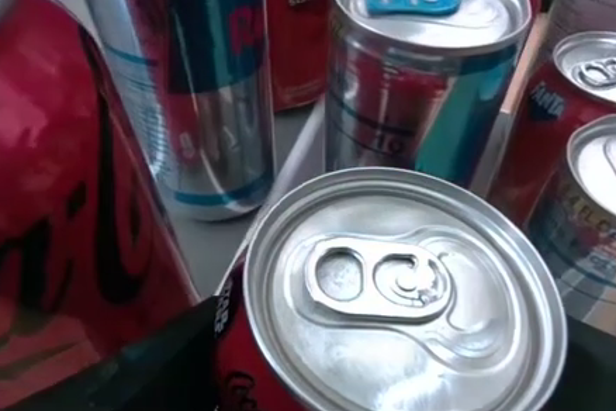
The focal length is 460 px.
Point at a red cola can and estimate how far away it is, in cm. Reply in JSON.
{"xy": [391, 318], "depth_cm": 7.2}
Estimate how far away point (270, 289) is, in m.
0.07
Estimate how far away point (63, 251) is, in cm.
7.3
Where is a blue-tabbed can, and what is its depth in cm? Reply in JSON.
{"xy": [426, 35], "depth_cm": 10.6}
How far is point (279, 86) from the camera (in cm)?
21.4
